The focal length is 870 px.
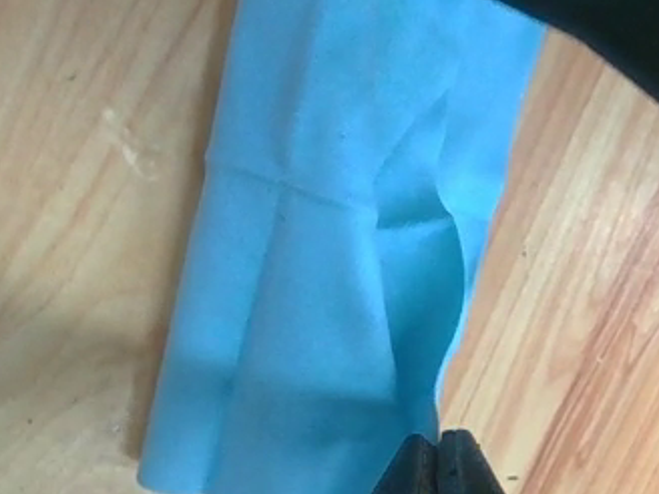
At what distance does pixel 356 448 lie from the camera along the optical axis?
0.160 m

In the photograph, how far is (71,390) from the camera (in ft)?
0.529

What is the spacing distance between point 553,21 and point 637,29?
1.4cm

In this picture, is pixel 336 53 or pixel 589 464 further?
pixel 589 464

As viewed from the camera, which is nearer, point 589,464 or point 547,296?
point 547,296

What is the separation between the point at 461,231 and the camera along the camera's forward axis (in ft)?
0.601

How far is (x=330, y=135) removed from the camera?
0.518ft

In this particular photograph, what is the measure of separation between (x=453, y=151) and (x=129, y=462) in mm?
89

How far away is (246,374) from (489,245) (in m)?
0.062

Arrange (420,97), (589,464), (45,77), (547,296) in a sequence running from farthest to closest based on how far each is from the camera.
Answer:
1. (589,464)
2. (547,296)
3. (420,97)
4. (45,77)

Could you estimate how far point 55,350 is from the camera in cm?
15.8

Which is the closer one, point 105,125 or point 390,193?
point 105,125

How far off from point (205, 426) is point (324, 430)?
0.90 inches

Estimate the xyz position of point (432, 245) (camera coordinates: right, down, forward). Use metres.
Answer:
(0.021, 0.000, 0.177)

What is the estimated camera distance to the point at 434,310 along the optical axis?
178 millimetres

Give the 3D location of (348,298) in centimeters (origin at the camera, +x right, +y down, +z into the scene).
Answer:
(0.4, 1.0, 15.9)

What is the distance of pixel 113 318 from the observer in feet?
0.529

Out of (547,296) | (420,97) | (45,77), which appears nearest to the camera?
(45,77)

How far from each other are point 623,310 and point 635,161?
0.038m

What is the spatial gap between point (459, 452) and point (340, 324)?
43 mm

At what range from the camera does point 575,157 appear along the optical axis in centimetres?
19.4

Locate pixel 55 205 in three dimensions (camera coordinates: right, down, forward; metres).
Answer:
(-0.045, -0.006, 0.153)

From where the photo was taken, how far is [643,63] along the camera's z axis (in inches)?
4.64
